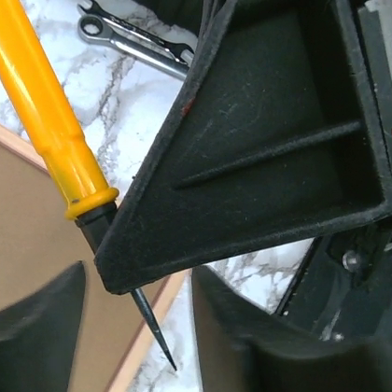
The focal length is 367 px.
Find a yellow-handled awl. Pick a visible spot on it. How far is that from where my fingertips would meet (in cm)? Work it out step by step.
Where the fingertips would meet: pixel (140, 274), depth ≈ 14.9 cm
Yellow-handled awl: pixel (38, 103), depth ≈ 10.6 cm
Forward = object depth − fingertip depth = 10.6 − 14.9 = -4.3 cm
Right of the fingertips ≈ -2.8 cm
Down from the fingertips ≈ -5.5 cm
Total distance = √(forward² + right² + down²) = √((-4.3)² + (-2.8)² + (-5.5)²) = 7.5 cm
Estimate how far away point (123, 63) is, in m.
0.436
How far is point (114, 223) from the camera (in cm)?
10.7
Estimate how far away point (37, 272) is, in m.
0.362
